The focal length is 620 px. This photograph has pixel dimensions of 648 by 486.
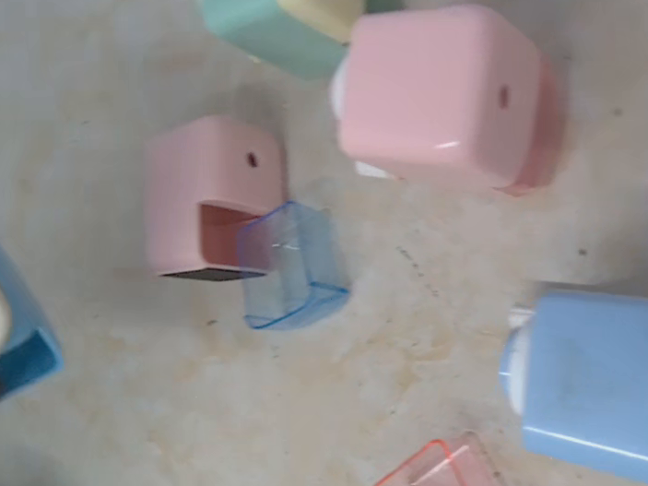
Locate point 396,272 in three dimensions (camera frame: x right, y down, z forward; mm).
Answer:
(41, 16, 327)

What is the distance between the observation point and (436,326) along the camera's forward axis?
30.8cm

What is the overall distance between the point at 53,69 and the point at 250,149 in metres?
0.287

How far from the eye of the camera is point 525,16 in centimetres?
28.9

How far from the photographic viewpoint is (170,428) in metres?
0.447

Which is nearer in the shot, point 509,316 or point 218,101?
point 509,316

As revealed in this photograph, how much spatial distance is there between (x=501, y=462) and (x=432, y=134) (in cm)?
14.8

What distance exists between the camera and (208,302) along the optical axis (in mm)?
428

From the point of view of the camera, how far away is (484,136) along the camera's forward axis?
0.226m

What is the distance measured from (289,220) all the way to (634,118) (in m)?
0.198

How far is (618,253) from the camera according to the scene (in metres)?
0.249

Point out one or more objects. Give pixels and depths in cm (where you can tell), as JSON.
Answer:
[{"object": "pale blue sharpener", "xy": [635, 388], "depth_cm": 17.0}, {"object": "small pink sharpener", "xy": [209, 186], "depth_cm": 34.7}, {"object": "clear blue tray", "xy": [292, 265]}]

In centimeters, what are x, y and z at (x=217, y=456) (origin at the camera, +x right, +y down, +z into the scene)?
(-6.7, 13.3, 41.2)

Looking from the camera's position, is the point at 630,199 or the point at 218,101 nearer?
the point at 630,199

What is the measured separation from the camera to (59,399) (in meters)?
0.547

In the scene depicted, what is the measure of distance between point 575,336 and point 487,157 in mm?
75

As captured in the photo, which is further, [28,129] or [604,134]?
[28,129]

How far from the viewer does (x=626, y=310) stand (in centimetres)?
17.7
